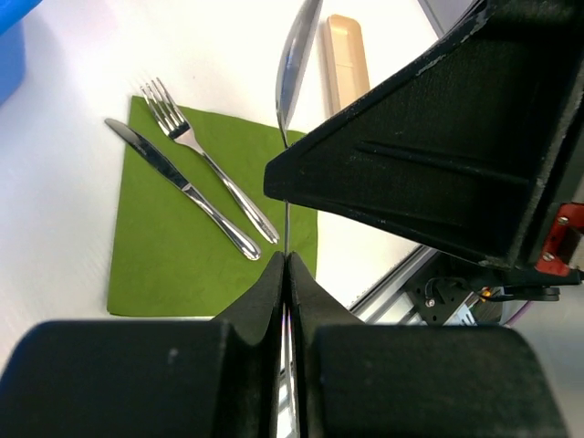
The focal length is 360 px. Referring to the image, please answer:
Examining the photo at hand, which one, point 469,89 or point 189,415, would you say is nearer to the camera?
point 189,415

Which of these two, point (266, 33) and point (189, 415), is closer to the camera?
point (189, 415)

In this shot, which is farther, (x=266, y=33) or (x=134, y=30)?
(x=266, y=33)

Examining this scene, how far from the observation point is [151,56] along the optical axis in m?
0.350

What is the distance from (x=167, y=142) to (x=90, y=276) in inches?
5.38

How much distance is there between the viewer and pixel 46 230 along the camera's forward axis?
0.933ft

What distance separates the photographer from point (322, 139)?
4.56 inches

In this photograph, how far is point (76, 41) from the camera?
322 mm

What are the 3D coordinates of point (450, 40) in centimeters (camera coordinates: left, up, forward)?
(-4.0, 4.6, 9.1)

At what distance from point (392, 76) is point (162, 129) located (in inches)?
11.23

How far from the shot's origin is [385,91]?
0.340 feet

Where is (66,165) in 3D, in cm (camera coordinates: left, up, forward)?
(19.2, 4.7, 30.0)

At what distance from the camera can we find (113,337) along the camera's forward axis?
0.110 ft

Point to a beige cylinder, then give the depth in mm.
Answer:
(347, 59), 447 mm

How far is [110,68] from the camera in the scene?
13.01 inches

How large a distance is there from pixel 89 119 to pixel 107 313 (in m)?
0.169

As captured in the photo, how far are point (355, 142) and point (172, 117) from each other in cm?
27.8

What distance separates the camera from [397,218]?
114mm
